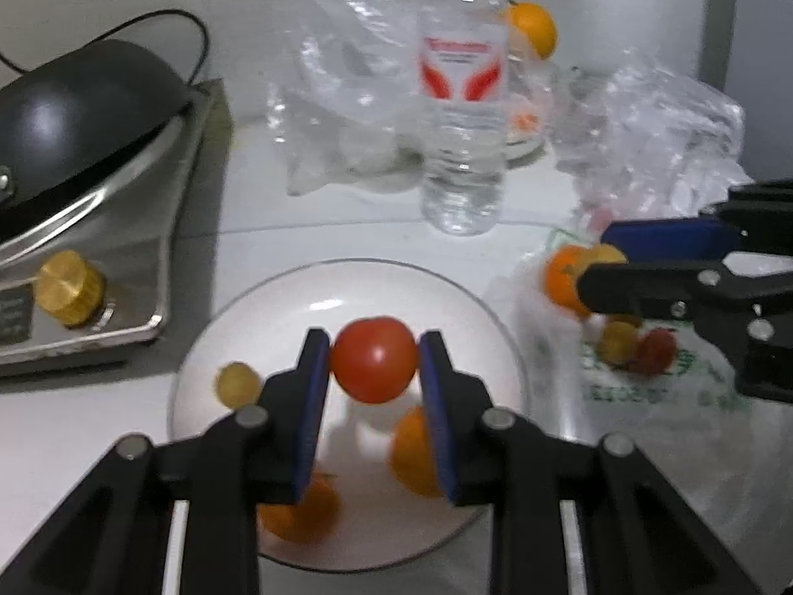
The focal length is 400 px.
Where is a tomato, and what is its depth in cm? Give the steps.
Location: (375, 353)
Opposite edges: (368, 318), (380, 403)
Span in pixels = √((380 − 368)² + (403 − 318)²) = 86 px
Physical span ≈ 2.6 cm
Depth = focal length × physical span / span in pixels = 400 × 2.6 / 86 = 12.1 cm
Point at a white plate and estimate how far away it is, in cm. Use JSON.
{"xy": [386, 524], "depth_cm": 14.2}
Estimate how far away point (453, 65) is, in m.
0.23
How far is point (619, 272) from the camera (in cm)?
11.0
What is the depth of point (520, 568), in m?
0.04
